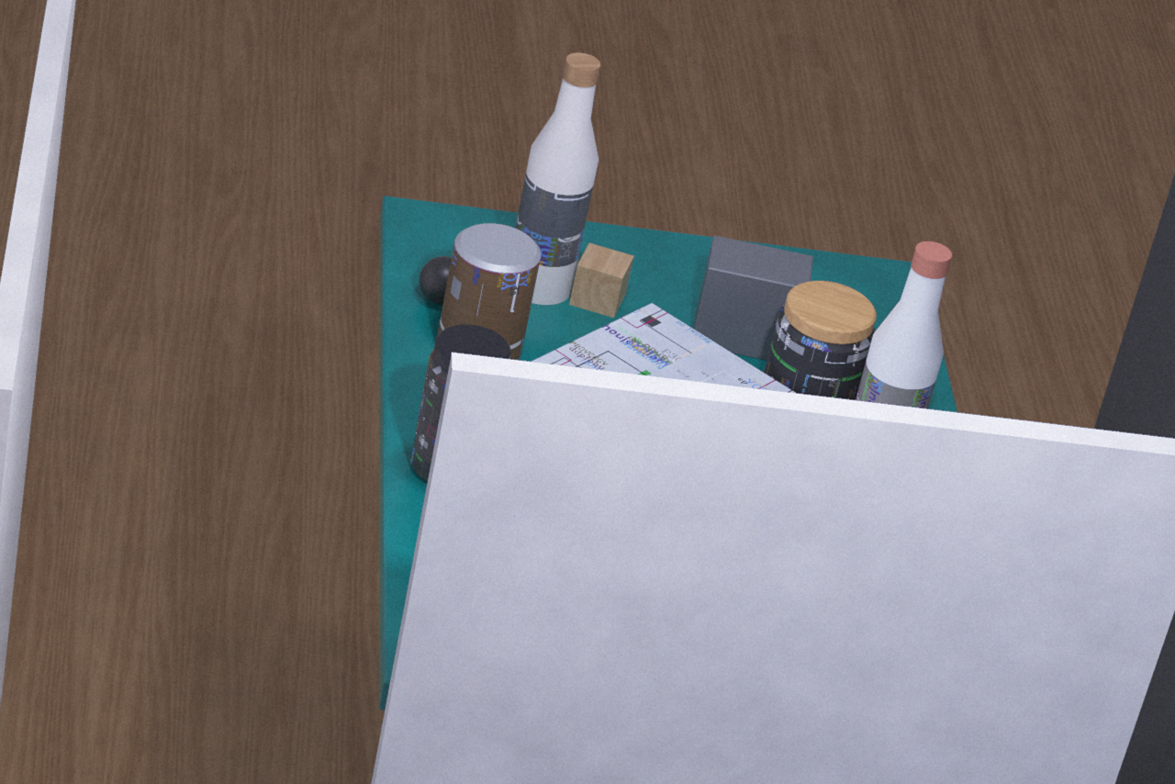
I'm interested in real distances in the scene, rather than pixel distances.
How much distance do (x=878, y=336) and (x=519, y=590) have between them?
57.7 centimetres

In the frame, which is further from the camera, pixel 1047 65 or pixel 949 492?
pixel 1047 65

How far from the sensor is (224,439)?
13.876ft

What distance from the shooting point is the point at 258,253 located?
4.59 metres

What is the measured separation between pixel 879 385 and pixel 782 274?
211mm

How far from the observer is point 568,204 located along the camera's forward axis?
2999 millimetres

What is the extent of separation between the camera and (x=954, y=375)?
182.92 inches

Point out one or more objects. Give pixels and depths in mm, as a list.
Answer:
- bottle (562, 181): 2985 mm
- cube (601, 280): 3043 mm

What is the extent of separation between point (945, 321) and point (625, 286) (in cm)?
174.0

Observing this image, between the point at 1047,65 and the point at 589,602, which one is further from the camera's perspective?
the point at 1047,65

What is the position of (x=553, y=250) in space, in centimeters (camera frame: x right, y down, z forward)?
(-2.9, -12.4, 302.4)

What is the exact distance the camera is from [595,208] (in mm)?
4838

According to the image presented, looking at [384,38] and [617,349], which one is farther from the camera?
[384,38]

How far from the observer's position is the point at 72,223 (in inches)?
179.86

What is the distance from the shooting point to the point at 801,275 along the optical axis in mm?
3016

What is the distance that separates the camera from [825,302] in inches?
114.08

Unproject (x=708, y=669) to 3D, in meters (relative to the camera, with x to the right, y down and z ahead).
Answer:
(0.085, 0.195, 2.417)

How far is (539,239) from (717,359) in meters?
0.21
